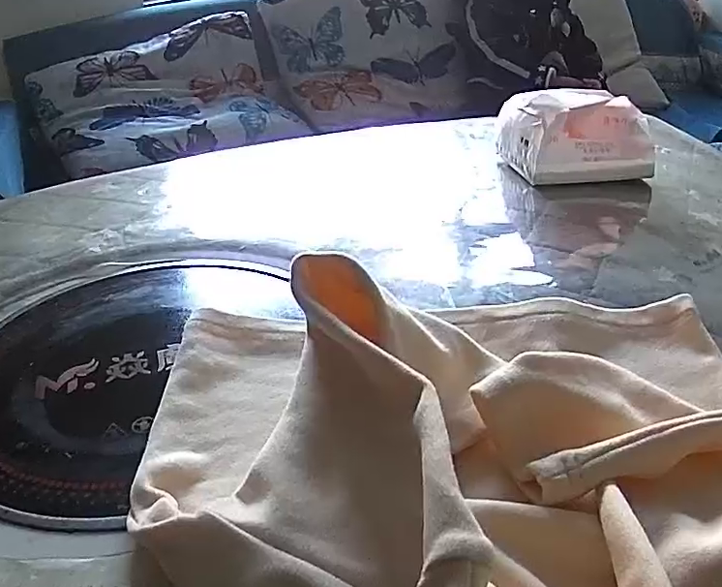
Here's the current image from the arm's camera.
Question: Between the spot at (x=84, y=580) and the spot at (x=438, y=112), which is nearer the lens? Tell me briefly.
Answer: The spot at (x=84, y=580) is closer.

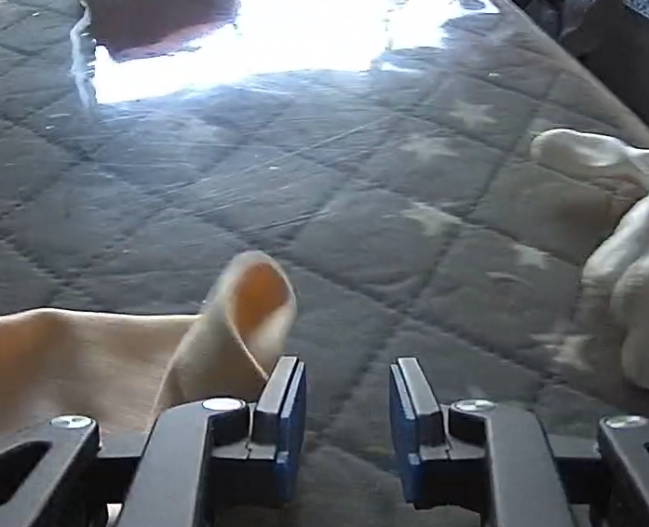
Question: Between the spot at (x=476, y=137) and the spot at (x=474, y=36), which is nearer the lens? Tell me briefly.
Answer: The spot at (x=476, y=137) is closer.

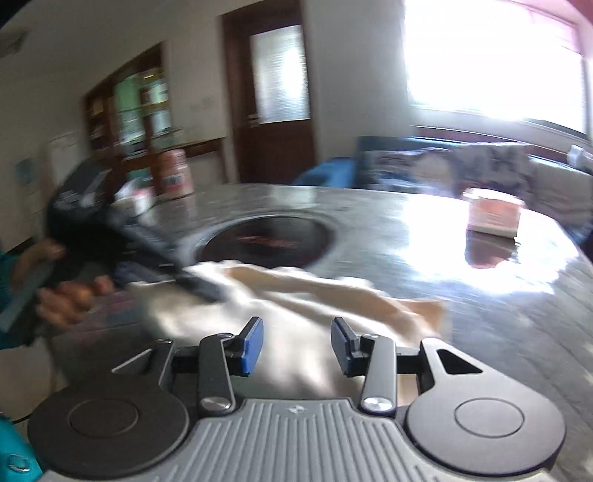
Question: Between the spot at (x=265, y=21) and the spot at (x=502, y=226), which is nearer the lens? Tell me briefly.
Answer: The spot at (x=502, y=226) is closer.

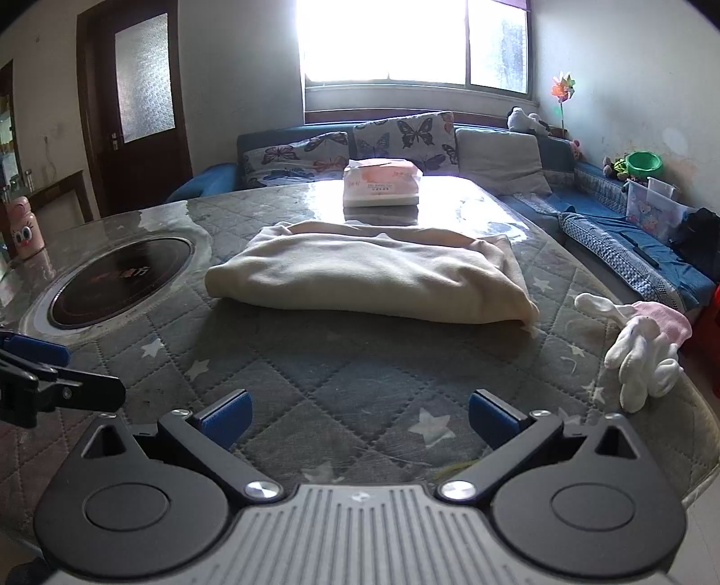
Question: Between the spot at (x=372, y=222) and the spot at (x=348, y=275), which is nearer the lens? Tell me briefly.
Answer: The spot at (x=348, y=275) is closer.

